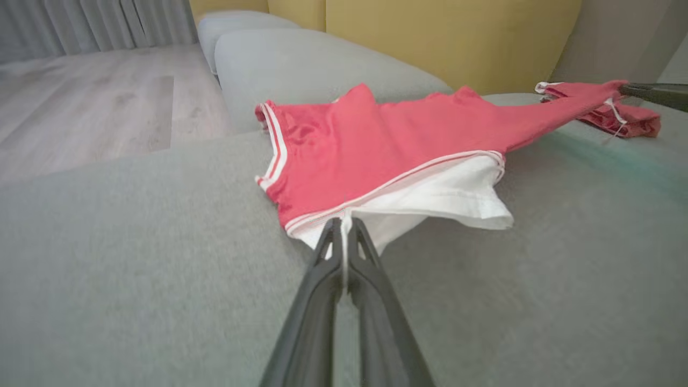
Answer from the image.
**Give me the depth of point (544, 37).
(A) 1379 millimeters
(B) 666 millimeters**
B

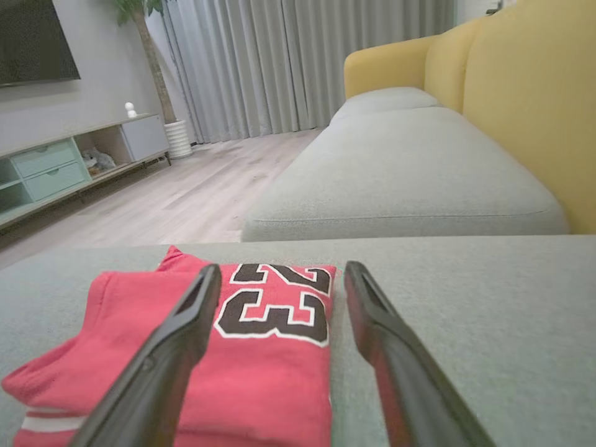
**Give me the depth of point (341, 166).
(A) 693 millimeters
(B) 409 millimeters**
A

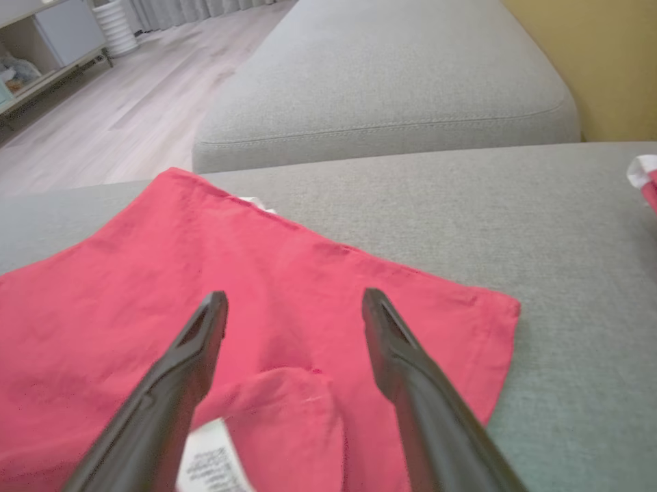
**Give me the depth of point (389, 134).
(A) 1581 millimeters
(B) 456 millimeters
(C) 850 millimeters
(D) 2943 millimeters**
B

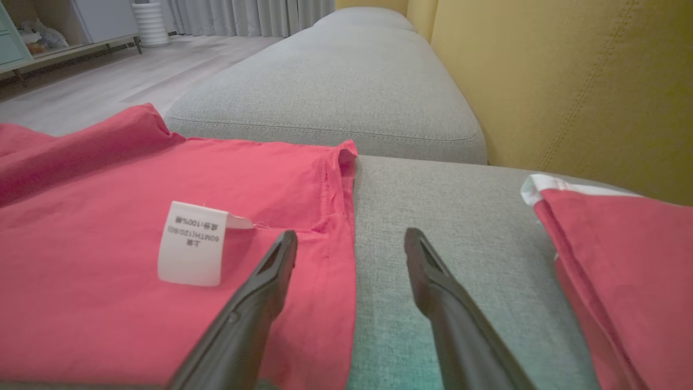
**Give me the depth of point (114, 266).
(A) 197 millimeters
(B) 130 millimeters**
B

